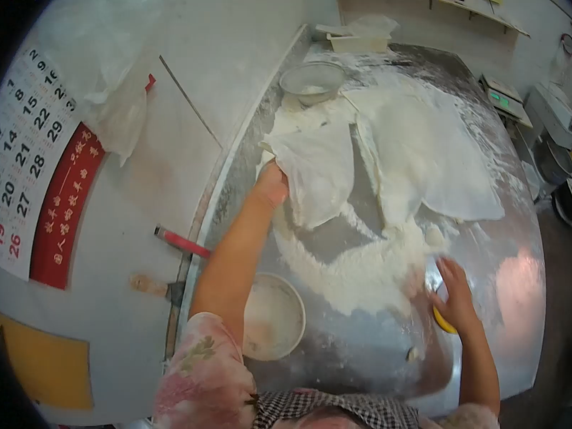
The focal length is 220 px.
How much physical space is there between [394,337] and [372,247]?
0.742 feet

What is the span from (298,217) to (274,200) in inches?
3.08

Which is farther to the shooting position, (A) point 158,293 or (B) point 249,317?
(B) point 249,317

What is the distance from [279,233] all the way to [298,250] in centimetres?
7.5

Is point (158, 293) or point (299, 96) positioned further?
point (299, 96)

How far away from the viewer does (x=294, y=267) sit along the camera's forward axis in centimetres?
54.4

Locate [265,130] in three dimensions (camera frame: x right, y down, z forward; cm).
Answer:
(-7.4, -28.9, 71.8)

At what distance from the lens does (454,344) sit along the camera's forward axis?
331mm

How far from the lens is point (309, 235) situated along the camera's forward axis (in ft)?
1.843

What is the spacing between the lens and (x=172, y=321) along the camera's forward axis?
0.385 m

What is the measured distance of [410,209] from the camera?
49.6 cm

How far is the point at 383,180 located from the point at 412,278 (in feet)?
0.916

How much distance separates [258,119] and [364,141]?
343 millimetres

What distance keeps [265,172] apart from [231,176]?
0.198 meters

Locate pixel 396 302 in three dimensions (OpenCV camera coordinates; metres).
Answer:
(0.246, 0.201, 0.423)

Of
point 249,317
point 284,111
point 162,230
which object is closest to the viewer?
point 162,230

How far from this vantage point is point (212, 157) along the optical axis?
1.694ft

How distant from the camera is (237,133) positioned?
59.2cm

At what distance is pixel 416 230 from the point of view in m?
0.477

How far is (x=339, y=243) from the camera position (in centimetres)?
52.8

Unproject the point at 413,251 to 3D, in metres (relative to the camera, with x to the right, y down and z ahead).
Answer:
(0.302, 0.090, 0.458)

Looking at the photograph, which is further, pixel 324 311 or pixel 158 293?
pixel 324 311

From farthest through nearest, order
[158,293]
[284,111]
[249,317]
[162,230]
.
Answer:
[284,111]
[249,317]
[158,293]
[162,230]
